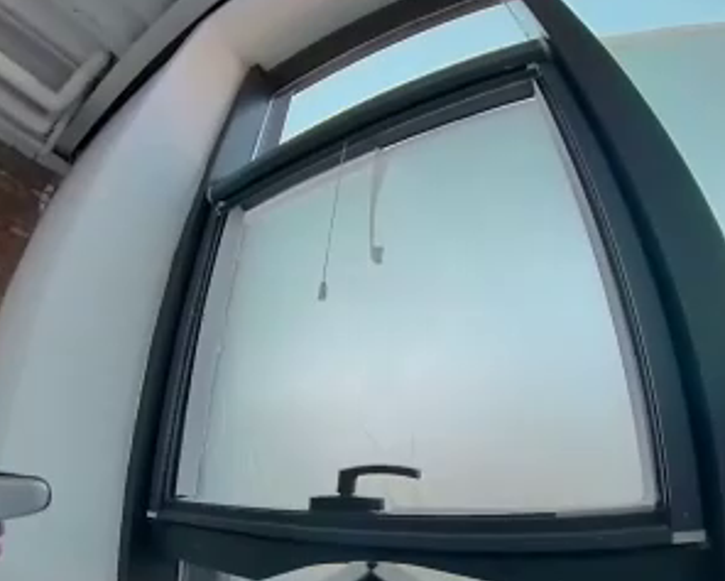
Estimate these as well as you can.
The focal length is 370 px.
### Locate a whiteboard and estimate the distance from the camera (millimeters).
I can't tell, because I don't see any whiteboard.

### please estimate depth for the point at (616,435)
Reply in plain English.
The depth at the point at (616,435) is 347 millimeters.

### Give the pixel coordinates of a handle.
(346,481)

### Where along the depth axis is the point at (542,180), counting from the camera? Reply in plain English.
The image puts the point at (542,180) at a depth of 578 millimeters.

